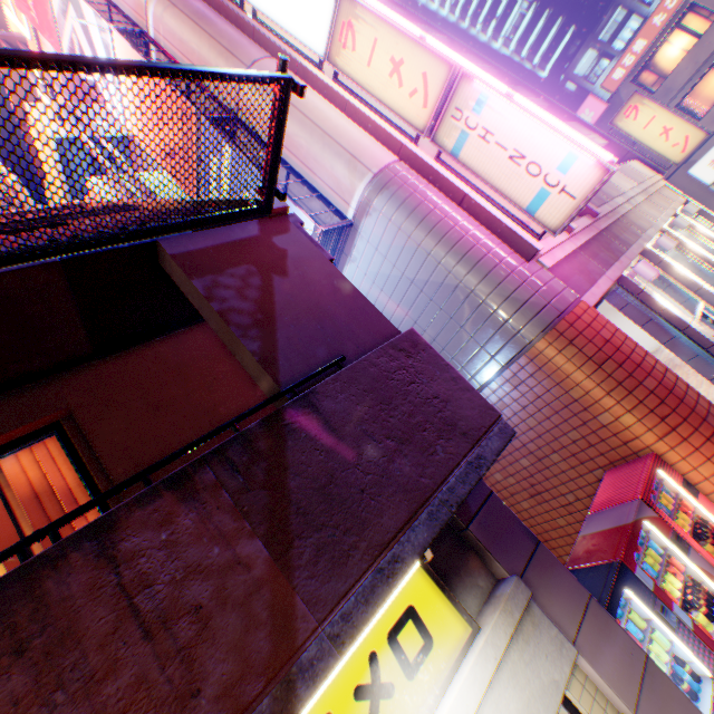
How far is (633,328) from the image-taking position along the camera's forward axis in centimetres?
1806

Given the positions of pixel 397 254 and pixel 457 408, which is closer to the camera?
pixel 457 408

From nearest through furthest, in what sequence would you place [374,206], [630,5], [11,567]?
[11,567]
[374,206]
[630,5]

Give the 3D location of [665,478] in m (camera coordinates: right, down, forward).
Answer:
(4.70, 1.84, 5.44)

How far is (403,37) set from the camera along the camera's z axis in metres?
7.28

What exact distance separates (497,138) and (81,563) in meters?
8.33

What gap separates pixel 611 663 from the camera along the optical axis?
2.95 metres

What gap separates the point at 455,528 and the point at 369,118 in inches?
313

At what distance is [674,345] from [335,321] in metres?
8.62

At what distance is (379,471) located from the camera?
7.48 ft

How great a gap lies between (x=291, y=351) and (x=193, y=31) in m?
11.1

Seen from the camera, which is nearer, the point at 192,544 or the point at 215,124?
the point at 192,544

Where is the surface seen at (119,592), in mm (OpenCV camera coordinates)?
(-1029, 1024, 1550)

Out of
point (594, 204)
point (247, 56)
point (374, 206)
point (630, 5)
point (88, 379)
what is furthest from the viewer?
point (630, 5)

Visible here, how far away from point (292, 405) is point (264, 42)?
10365 mm

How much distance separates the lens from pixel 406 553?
2.06 meters

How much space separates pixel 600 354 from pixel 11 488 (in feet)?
25.3

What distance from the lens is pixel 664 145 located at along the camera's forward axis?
579 inches

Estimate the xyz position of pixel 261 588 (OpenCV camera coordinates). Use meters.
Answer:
(-0.46, 1.12, 1.72)

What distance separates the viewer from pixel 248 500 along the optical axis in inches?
76.0

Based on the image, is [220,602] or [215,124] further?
[215,124]

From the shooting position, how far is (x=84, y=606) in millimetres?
1490

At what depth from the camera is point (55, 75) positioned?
16.9 m
